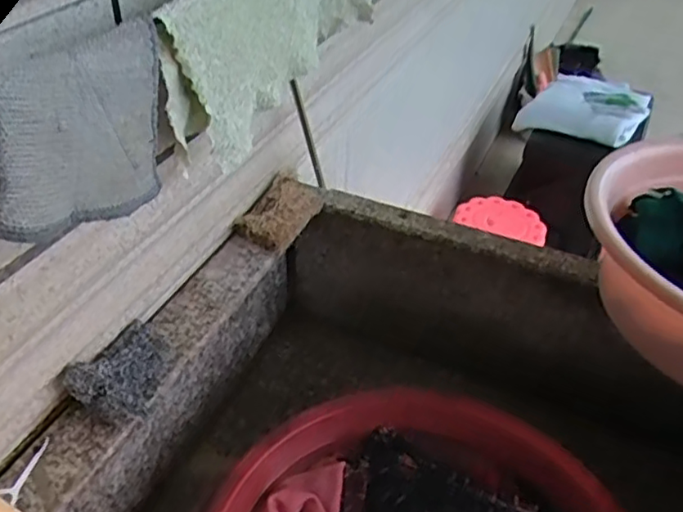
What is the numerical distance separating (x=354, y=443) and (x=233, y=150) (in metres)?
0.325

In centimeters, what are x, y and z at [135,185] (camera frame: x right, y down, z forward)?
(-13.9, -4.8, 42.8)

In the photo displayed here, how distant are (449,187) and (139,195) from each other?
1.535m

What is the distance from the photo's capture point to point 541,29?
1.937 m

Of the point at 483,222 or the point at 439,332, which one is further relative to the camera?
the point at 483,222

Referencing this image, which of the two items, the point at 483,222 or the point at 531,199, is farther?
the point at 531,199

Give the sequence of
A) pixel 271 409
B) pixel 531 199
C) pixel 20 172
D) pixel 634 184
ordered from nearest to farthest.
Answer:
1. pixel 20 172
2. pixel 634 184
3. pixel 271 409
4. pixel 531 199

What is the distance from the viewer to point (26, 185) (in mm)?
346

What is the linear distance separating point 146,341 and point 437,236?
13.10 inches

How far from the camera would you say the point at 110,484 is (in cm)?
61.4

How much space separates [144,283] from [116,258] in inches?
2.55

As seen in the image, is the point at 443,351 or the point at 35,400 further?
the point at 443,351

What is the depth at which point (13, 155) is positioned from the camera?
1.095 feet

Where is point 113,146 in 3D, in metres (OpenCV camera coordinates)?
(-0.145, -0.069, 0.402)

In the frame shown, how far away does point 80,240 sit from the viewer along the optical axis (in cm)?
48.8

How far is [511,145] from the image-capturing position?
2.181m

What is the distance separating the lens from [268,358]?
33.63 inches

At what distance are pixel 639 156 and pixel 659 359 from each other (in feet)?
0.705

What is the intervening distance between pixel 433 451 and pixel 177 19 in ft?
1.520

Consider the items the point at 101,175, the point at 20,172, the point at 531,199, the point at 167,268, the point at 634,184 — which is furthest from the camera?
the point at 531,199

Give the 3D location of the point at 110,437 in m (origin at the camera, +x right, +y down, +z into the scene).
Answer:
(-0.185, 0.145, 0.513)

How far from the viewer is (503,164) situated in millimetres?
2208

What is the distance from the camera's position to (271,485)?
60.6 cm
